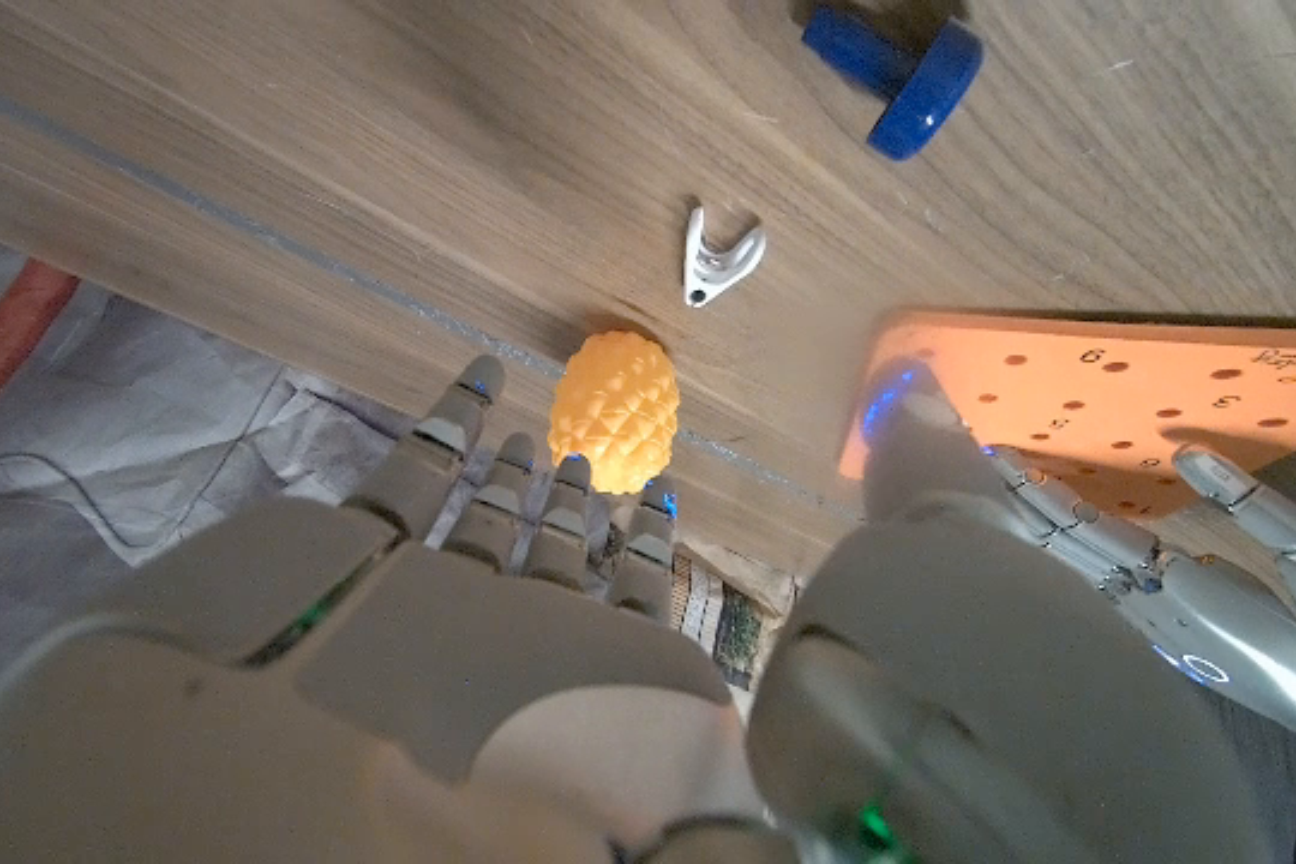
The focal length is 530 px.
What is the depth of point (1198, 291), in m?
0.22
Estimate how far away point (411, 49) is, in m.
0.21
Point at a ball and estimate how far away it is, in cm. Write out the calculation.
Position in the image: (615, 411)
Edge pixels: (553, 403), (674, 420)
Size in pixels = sqrt((674 - 553)**2 + (420 - 403)**2) = 122 px
Real size ~ 7.6 cm
Depth = focal length * real size / size in pixels = 530 * 7.6 / 122 = 33.0 cm
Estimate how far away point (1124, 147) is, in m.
0.18
